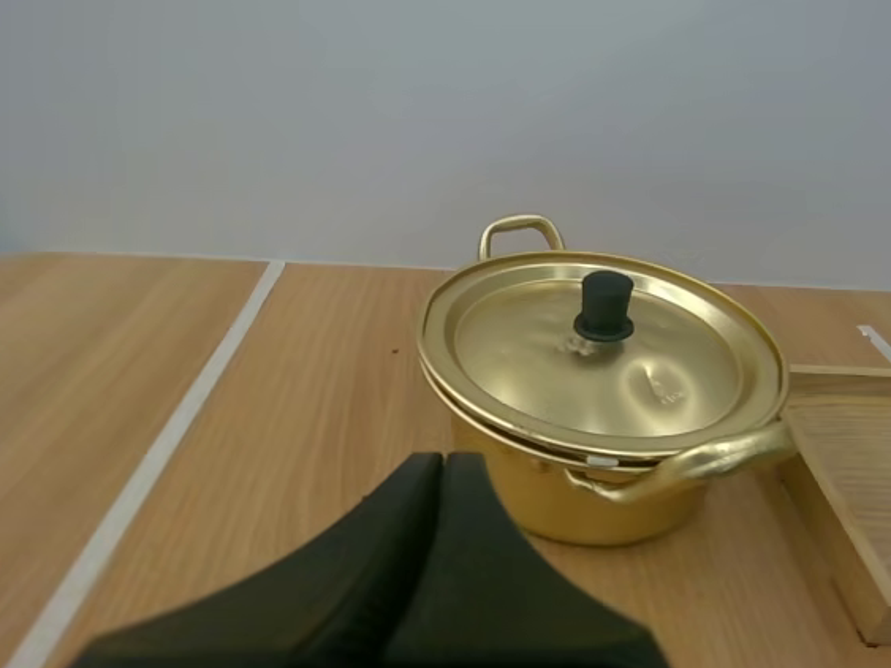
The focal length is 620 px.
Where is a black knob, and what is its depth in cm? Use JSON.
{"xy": [605, 306], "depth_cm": 27.3}
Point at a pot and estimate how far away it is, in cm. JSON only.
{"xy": [605, 493], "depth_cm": 22.8}
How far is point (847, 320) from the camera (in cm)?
46.4
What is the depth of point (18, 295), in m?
0.423
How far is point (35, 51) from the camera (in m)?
0.404
